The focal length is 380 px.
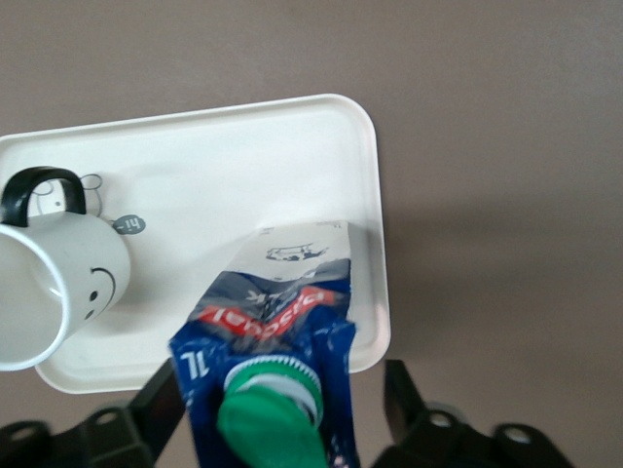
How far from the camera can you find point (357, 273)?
297 millimetres

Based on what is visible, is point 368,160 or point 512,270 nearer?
point 368,160

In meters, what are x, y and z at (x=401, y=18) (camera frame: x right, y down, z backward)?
(0.063, -0.156, -0.269)

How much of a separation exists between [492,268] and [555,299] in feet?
0.195

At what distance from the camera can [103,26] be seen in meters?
0.279

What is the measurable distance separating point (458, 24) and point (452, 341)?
0.803ft

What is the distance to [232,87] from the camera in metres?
0.283

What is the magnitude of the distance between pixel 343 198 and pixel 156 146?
150 mm

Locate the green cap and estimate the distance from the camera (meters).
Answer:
(273,414), 0.104 meters

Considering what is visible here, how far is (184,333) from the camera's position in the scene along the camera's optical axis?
11.5 centimetres

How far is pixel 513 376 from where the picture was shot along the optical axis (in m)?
0.318

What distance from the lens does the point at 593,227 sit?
0.957 feet

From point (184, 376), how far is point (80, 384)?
11.47 inches

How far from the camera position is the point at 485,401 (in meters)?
0.323

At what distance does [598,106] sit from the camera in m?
0.275

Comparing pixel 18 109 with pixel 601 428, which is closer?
pixel 18 109

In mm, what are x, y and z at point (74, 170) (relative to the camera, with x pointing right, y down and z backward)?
(-191, -52, -298)

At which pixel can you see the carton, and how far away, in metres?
[276,322], 0.123 metres

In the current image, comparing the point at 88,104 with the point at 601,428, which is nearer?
the point at 88,104
